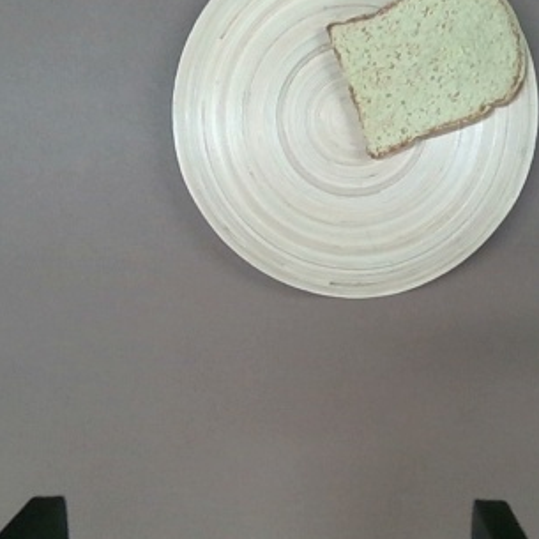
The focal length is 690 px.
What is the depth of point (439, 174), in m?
0.592
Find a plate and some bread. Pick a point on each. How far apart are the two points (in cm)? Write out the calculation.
Plate: pixel (274, 151), depth: about 60.3 cm
Bread: pixel (432, 62), depth: about 55.5 cm
Offset across the image: about 14.5 cm
Depth offset = 60.3 - 55.5 = 4.8 cm
Total distance = sqrt(offset across the image^2 + depth offset^2) = sqrt(14.5^2 + 4.8^2) = 15.3 cm
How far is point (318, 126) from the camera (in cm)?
60.3
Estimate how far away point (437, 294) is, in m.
0.631
